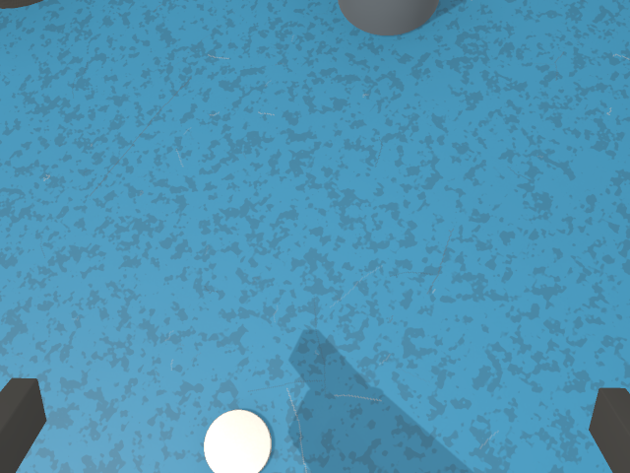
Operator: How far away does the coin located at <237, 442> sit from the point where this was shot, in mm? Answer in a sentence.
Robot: Relative to the camera, the coin located at <237, 442> sits at a depth of 194 mm.
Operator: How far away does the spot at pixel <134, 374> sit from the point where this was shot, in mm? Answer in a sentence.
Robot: Relative to the camera, the spot at pixel <134, 374> sits at a depth of 206 mm.
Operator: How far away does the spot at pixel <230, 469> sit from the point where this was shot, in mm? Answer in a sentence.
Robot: Relative to the camera, the spot at pixel <230, 469> sits at a depth of 191 mm.
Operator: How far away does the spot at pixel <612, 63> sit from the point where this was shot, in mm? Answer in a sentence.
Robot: Relative to the camera, the spot at pixel <612, 63> sits at a depth of 231 mm.
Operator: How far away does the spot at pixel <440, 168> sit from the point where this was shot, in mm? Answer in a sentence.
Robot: Relative to the camera, the spot at pixel <440, 168> sits at a depth of 222 mm.
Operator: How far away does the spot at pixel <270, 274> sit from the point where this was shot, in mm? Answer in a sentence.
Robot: Relative to the camera, the spot at pixel <270, 274> sits at a depth of 214 mm.
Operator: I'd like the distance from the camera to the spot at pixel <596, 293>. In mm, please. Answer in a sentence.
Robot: The spot at pixel <596, 293> sits 203 mm from the camera.
